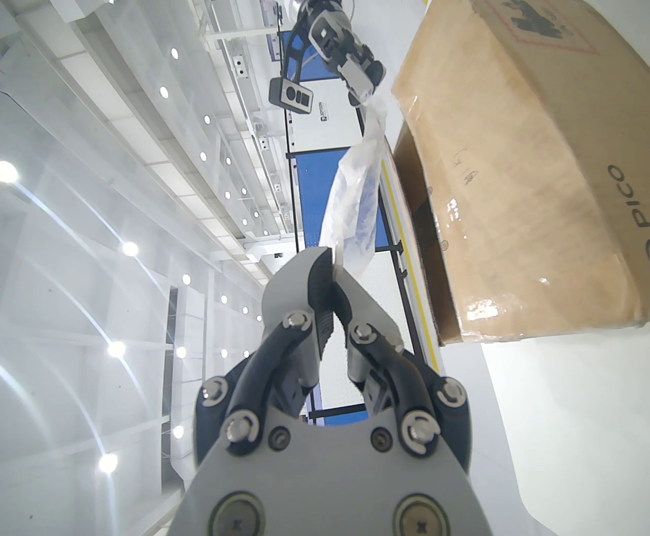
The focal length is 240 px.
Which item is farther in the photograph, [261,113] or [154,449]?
[261,113]

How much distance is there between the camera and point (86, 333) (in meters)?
3.629

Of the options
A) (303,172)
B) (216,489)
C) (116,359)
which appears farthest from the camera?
(116,359)

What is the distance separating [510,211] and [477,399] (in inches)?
73.23

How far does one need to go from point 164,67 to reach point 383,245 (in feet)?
19.730

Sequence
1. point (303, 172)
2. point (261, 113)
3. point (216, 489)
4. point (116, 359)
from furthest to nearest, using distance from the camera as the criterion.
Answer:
point (261, 113) → point (116, 359) → point (303, 172) → point (216, 489)

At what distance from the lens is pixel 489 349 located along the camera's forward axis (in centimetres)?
45.1

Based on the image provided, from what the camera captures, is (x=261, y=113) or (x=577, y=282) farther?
(x=261, y=113)

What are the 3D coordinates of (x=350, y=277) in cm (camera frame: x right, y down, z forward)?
(0.9, 0.5, 12.2)

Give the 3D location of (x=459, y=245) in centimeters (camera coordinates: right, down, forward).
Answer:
(10.8, -1.9, 20.6)

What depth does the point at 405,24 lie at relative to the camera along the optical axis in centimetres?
179.5

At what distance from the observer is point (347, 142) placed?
120.21 inches

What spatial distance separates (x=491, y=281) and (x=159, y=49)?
7.223m

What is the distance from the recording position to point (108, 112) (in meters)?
4.213

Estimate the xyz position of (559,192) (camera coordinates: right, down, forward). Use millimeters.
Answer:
(127, -42, 128)

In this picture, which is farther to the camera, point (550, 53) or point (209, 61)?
point (209, 61)

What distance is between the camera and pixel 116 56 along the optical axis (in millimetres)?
3874

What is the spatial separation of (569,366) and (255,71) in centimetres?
733.4

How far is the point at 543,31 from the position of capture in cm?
16.4

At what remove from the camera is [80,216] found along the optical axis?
3792 millimetres

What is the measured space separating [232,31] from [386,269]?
20.058ft

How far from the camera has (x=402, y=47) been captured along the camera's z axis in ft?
6.261

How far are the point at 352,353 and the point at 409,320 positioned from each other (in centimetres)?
246.9
